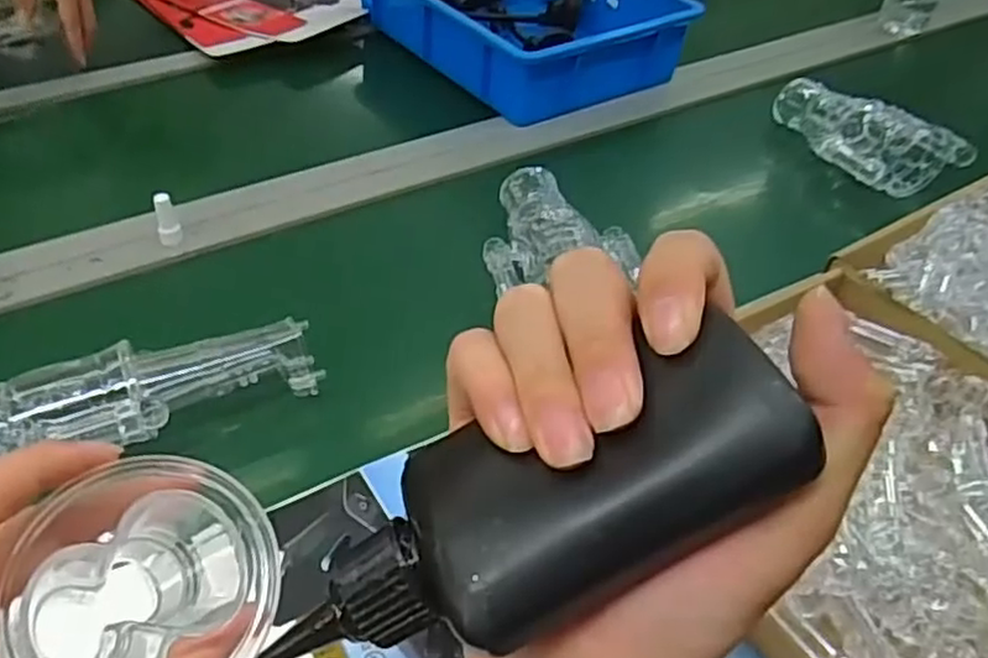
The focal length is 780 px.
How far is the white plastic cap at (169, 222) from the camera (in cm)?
72.7
